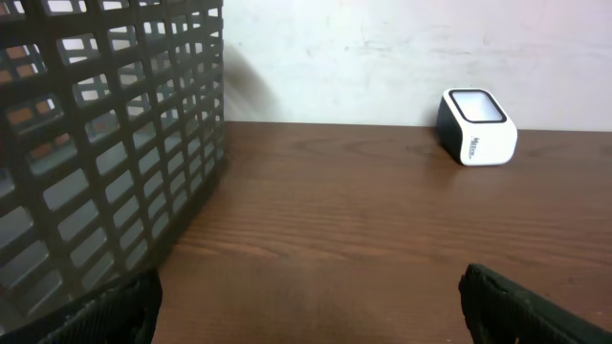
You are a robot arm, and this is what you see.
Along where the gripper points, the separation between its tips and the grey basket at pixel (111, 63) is 13 cm.
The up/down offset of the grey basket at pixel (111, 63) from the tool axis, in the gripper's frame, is 5 cm up.
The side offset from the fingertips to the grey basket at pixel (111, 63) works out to 12 cm to the left.
